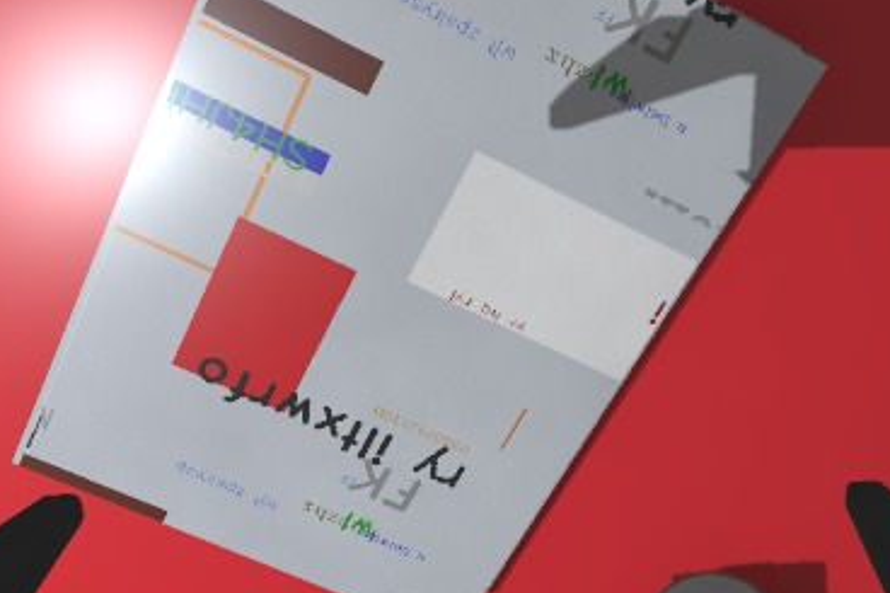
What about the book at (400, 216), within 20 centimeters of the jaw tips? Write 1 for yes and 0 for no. 1
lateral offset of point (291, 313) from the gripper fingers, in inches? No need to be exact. left: 2
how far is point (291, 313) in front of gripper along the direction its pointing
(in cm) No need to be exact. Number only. 9
